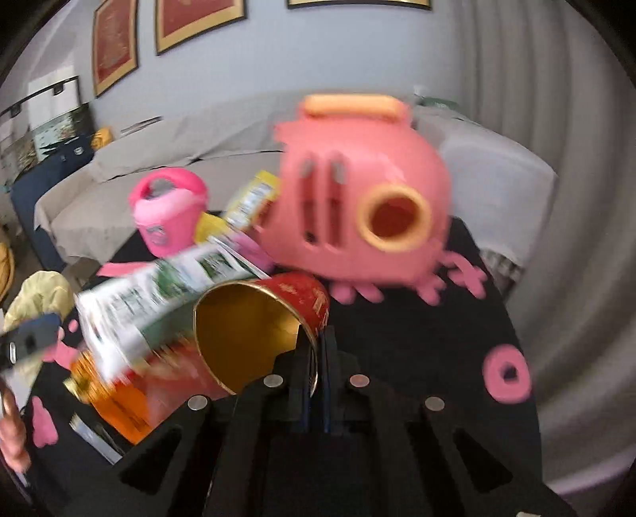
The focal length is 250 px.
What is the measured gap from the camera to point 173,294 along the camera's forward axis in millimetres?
158

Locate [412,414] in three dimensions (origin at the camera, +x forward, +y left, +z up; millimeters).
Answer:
(63, -30, -45)

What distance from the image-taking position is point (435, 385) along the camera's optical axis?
16.4cm

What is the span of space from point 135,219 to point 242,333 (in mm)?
264

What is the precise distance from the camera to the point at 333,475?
4.78 inches

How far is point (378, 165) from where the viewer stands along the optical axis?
167 millimetres

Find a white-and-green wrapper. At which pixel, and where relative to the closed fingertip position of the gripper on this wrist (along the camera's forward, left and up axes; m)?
(155, 302), offset (0.018, 0.117, 0.013)

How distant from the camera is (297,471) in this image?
0.12 m

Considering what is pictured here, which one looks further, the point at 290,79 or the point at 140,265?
the point at 290,79

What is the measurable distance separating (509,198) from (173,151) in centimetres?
145.3

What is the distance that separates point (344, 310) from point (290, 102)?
0.97 meters

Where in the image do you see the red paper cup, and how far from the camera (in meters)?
(258, 330), 0.153 meters

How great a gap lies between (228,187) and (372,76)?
2.843ft

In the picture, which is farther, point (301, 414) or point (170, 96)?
point (170, 96)

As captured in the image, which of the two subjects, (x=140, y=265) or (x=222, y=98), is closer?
(x=140, y=265)

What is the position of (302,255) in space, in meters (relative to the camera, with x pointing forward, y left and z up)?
(0.231, 0.013, 0.013)

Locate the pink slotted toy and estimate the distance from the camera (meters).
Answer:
(357, 206), 0.180 meters

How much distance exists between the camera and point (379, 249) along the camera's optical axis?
201 mm

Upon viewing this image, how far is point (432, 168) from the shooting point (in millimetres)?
174

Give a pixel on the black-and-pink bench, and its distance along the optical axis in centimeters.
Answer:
[417, 341], 19.6 centimeters

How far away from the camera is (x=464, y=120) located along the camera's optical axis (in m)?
0.59
